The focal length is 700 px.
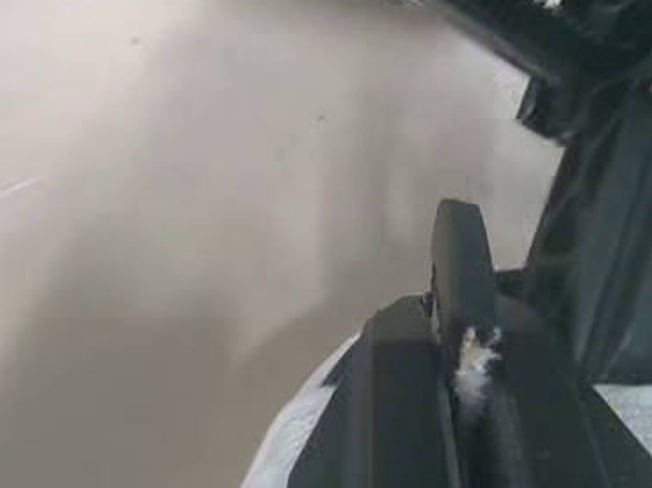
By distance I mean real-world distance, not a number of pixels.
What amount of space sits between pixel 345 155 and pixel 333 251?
0.03m

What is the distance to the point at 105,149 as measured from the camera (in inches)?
6.39

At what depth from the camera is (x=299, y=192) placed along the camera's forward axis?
0.17 m

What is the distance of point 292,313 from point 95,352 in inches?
1.57

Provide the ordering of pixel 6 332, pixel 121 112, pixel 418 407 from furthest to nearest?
1. pixel 121 112
2. pixel 6 332
3. pixel 418 407

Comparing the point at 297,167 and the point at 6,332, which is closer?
the point at 6,332

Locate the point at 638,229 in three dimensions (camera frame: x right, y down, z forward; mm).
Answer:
(49, -2, 107)

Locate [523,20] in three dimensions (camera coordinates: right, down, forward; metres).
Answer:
(0.036, -0.040, 0.125)

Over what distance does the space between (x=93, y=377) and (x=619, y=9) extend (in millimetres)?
116

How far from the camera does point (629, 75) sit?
12.1 cm

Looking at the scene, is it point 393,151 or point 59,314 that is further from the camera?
point 393,151

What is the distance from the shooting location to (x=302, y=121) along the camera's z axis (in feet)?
0.62

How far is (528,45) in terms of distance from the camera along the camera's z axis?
0.418 ft

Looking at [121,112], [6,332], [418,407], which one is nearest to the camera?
[418,407]

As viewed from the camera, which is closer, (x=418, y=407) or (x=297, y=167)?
(x=418, y=407)

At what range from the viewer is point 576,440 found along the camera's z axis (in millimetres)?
61

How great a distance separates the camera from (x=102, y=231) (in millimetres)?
148

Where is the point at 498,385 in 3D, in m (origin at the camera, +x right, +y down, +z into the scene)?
(0.017, 0.014, 0.068)

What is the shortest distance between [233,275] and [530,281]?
0.06 meters

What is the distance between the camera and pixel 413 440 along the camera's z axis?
6.2cm

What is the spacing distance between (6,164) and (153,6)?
7.0 centimetres

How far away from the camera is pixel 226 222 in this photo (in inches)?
6.24

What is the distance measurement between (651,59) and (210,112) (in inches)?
4.13
